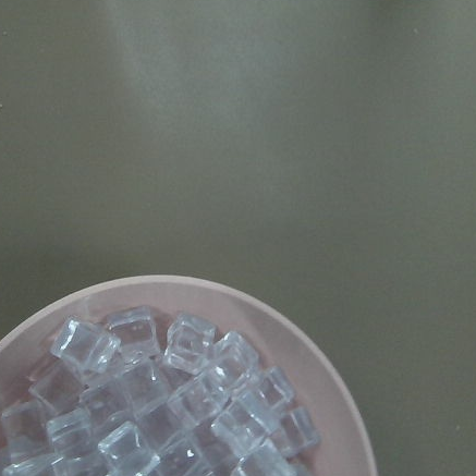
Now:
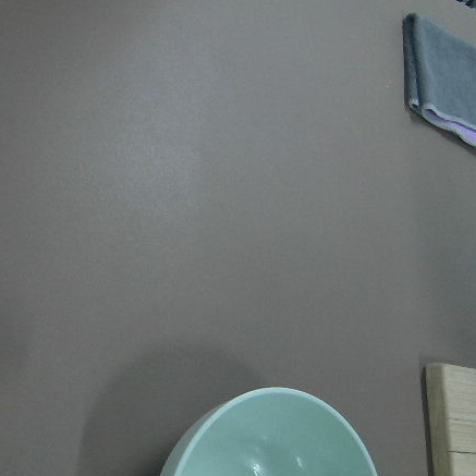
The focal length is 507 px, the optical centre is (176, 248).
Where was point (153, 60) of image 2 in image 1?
[467, 140]
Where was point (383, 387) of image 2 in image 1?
out of view
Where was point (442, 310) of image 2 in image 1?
out of view
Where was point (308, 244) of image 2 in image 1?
out of view
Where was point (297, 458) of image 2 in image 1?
out of view
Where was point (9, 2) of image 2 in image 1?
[363, 146]
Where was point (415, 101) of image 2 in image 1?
out of view
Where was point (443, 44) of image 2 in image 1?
out of view
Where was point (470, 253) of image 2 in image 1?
out of view
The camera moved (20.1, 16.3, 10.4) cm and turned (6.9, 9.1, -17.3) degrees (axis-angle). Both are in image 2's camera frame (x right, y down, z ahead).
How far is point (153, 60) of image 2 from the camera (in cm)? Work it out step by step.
Match in image 1: (467, 140)
Lens distortion: small
With the camera's turn undone = (467, 140) rotated by (-6.9, -9.1, 17.3) degrees = (375, 279)
Disparity in x = 375 - 153 = 222 px
Pixels from centre = 375 - 176 = 199 px
Depth = (focal length * move right - pixels from centre * move ahead) / disparity = (507 * 20.1 - 199 * 10.4) / 222 = (10190.7 - 2069.6) / 222 = 8121.1 / 222 = 36.6 cm
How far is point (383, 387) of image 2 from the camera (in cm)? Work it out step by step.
Match in image 1: out of view, so can't triangulate
Depth ≈ 37.4 cm
